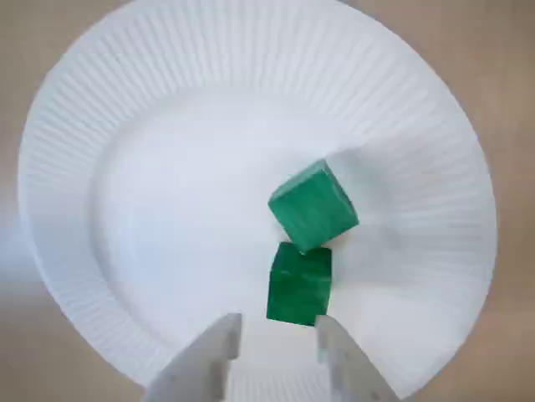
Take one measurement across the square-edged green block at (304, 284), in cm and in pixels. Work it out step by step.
Physical span: about 2.0 cm
Opposite edges: (270, 279), (329, 288)
Span in pixels = sqrt((329 - 270)^2 + (288 - 279)^2) = 60 px
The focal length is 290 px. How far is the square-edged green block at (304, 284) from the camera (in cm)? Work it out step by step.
Depth = focal length * physical span / span in pixels = 290 * 2.0 / 60 = 9.7 cm
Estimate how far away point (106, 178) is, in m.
0.119
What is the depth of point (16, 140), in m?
0.124
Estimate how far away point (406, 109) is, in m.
0.092
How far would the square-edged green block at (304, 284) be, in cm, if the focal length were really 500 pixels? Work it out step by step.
Depth = focal length * physical span / span in pixels = 500 * 2.0 / 60 = 16.7 cm
